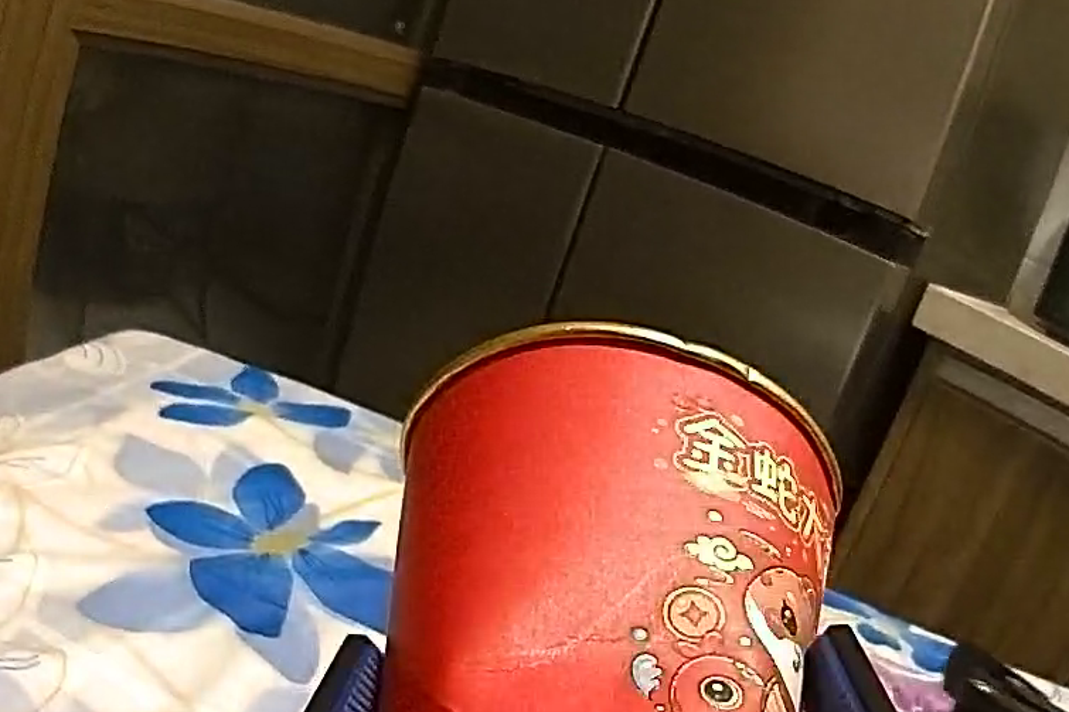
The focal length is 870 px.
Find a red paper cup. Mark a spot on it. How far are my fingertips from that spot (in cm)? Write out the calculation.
Where the fingertips would meet: pixel (598, 662), depth ≈ 13.1 cm
Red paper cup: pixel (603, 656), depth ≈ 9.9 cm
Ahead = object depth - fingertip depth = 9.9 - 13.1 = -3.2 cm
Right of the fingertips ≈ 0.1 cm
Down from the fingertips ≈ -0.9 cm
Total distance = √(ahead² + right² + down²) = √((-3.2)² + 0.1² + (-0.9)²) = 3.3 cm
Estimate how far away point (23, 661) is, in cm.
19.3
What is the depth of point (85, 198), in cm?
89.0
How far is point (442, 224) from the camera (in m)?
1.107
